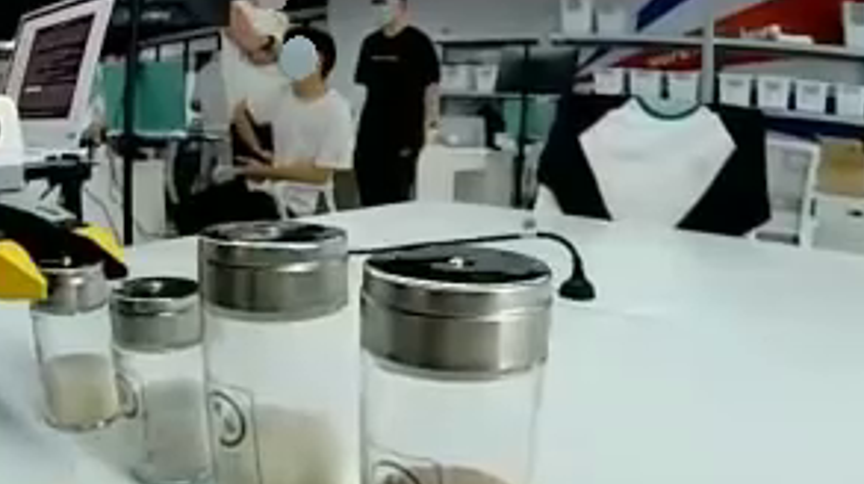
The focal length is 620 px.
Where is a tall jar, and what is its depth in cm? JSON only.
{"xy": [455, 438], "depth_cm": 15.8}
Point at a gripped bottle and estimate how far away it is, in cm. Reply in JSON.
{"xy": [72, 343], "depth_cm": 27.4}
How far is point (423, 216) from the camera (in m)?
1.111
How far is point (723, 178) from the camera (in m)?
1.092
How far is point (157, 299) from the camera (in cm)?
23.5
